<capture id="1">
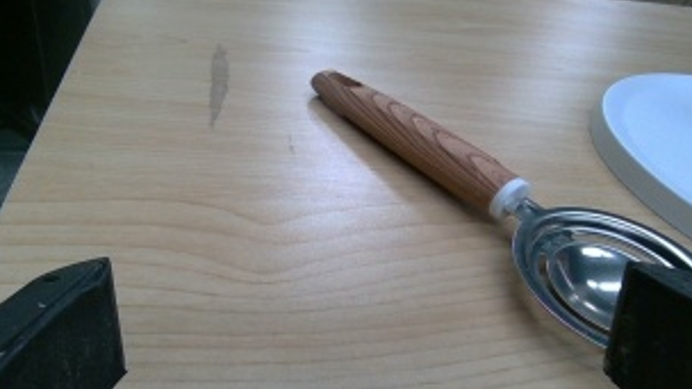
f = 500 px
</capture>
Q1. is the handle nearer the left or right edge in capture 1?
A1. right

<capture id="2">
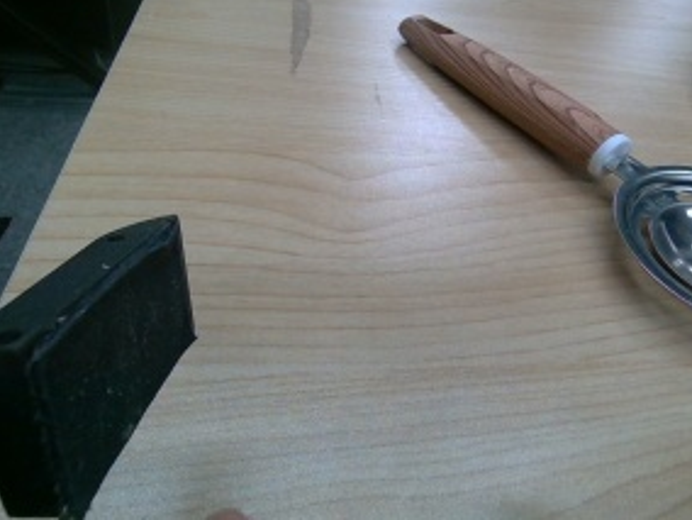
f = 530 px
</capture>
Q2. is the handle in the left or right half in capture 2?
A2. right

